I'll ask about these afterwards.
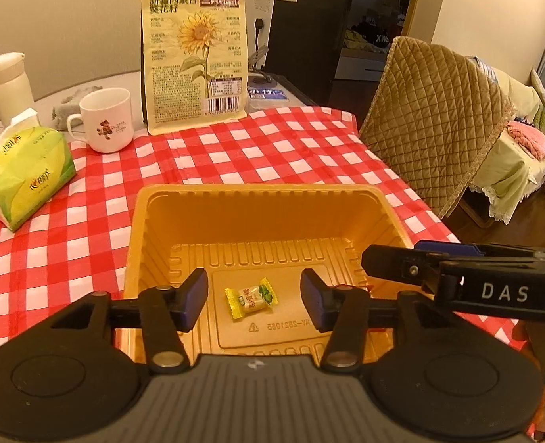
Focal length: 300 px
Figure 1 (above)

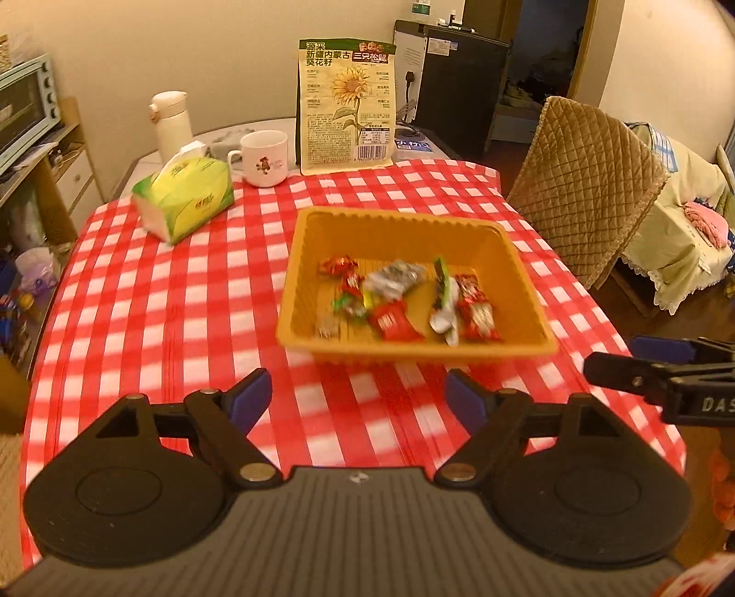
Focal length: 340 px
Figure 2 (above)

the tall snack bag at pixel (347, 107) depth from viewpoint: 57.4 cm
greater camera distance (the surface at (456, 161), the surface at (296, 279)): the surface at (456, 161)
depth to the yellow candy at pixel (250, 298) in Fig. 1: 27.4 cm
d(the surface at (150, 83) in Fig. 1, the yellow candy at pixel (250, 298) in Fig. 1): 37.0 cm
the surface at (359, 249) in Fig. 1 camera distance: 34.9 cm
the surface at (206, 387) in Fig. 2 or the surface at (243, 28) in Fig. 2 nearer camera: the surface at (206, 387) in Fig. 2
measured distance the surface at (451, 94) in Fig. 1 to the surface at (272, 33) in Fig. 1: 56.3 cm
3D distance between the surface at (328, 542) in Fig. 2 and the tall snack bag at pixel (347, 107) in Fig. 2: 65.2 cm
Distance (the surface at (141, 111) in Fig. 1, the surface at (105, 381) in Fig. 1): 55.4 cm
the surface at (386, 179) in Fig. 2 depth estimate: 61.8 cm
